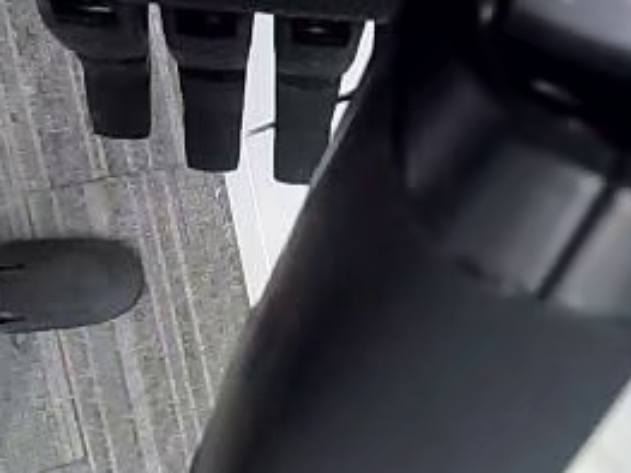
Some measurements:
What distance separates the point at (x=65, y=294) from the camera? Tell me briefly.

About 565 mm.

The point at (x=82, y=260): more than 800 mm from the lens or not?

no

Work out how far the point at (x=130, y=274) is from the camera's viewpoint. Tell me briefly.

About 593 mm.

Between the point at (x=382, y=334) and the point at (x=80, y=106), what's the distance? Tell me briefly.

I get 542 mm.

how far the point at (x=82, y=260) from the point at (x=130, y=274)
Tell me briefly.

40 mm

From the camera's point of view, is the point at (x=80, y=106) or the point at (x=382, y=334) farther away? Tell me briefly.

The point at (x=80, y=106).

